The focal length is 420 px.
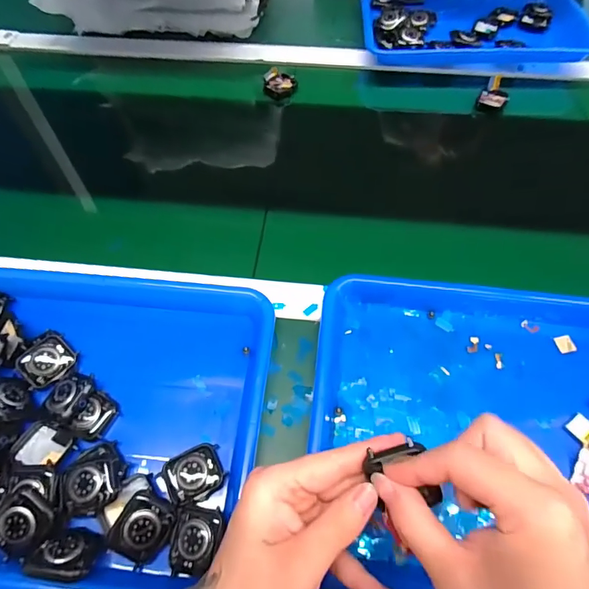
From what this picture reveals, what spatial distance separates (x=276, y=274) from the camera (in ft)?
2.454

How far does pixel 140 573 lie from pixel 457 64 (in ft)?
2.294

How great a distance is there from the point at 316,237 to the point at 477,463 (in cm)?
58.1

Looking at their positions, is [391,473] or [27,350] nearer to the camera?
[391,473]

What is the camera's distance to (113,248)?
0.914 m

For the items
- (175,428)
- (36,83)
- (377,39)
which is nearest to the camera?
(175,428)

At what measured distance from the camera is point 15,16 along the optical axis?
0.734m

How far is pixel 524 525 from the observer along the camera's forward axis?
0.180 m

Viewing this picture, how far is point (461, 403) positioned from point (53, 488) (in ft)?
1.077

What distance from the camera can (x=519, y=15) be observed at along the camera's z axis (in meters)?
0.647

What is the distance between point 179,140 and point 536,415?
0.689 m

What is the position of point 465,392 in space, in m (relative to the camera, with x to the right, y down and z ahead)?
(0.148, 0.085, 0.364)

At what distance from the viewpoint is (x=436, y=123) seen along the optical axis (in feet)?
2.651

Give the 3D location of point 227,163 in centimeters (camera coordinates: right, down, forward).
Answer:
(-12.7, -25.0, 80.4)

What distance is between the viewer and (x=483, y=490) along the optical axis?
19.2 centimetres

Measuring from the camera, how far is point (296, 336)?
1.319ft

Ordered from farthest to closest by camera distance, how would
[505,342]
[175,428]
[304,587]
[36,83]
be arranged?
[36,83] > [505,342] > [175,428] > [304,587]

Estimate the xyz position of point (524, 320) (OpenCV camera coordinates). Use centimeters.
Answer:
(21.8, 2.4, 39.9)

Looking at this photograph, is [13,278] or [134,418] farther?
[13,278]

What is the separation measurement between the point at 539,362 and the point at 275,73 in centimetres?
50.0

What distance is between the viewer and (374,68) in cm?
61.9

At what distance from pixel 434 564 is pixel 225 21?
720 millimetres
